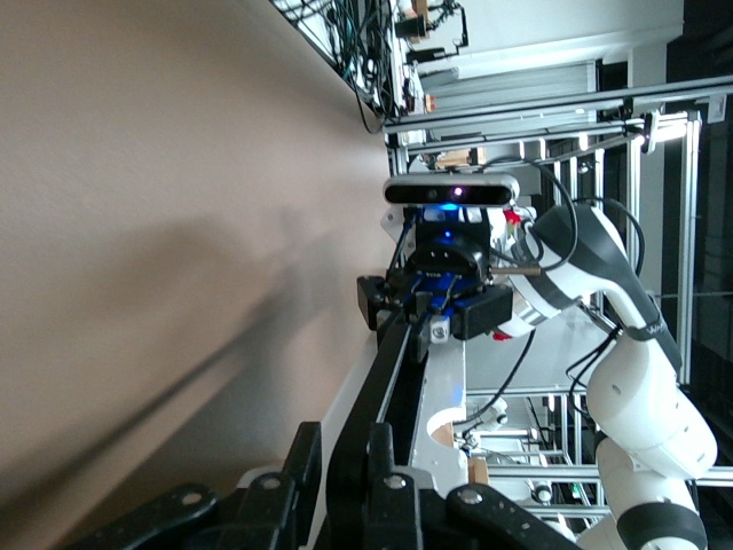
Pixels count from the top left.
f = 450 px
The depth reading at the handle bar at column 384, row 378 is 0.20 metres.
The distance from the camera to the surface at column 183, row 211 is 0.33 metres.
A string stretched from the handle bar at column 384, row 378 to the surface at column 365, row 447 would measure 0.05 metres.
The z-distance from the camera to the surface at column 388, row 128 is 1.38 metres.
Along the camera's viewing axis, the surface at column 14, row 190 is 0.20 metres out.
